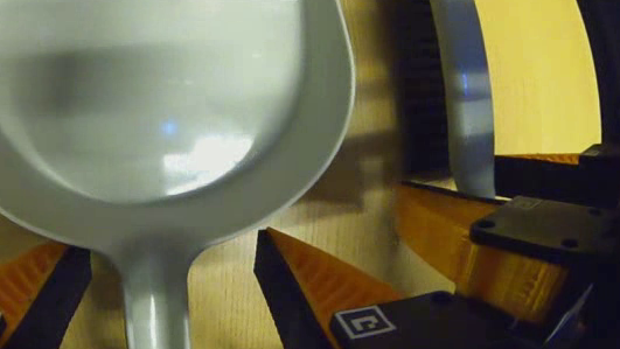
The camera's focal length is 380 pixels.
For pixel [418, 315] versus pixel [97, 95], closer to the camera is pixel [418, 315].
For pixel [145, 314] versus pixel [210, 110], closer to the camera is pixel [145, 314].
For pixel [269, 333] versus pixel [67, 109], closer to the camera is pixel [67, 109].
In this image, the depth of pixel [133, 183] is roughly 16cm.
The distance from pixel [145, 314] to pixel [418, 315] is 8cm.
